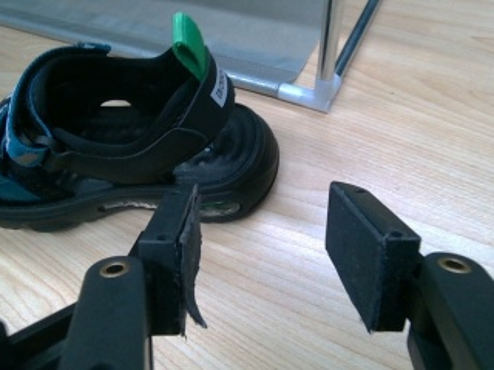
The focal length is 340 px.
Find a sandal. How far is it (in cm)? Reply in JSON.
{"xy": [111, 128], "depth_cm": 20.7}
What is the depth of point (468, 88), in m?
0.218
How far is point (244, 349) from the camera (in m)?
0.157
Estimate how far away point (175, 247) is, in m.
0.071
